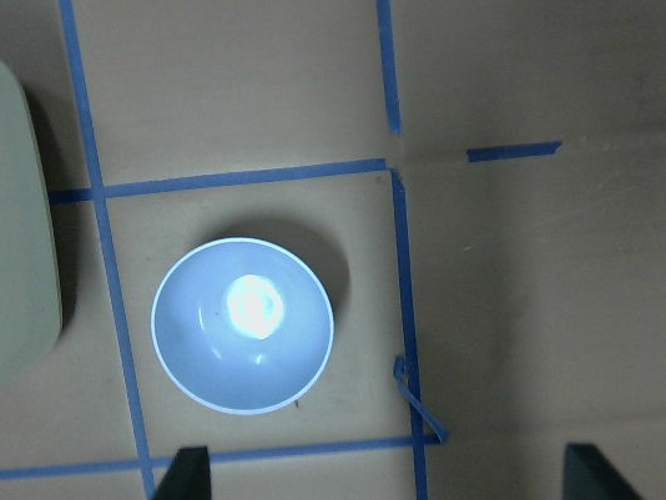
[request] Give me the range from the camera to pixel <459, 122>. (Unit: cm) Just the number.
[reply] 44.7
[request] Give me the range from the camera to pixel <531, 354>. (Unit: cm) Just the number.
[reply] 48.2
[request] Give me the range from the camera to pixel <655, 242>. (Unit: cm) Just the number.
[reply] 45.9
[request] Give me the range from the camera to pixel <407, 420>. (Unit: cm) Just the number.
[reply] 49.9
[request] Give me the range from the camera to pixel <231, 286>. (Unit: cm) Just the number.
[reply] 47.2
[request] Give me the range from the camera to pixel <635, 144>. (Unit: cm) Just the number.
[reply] 44.4
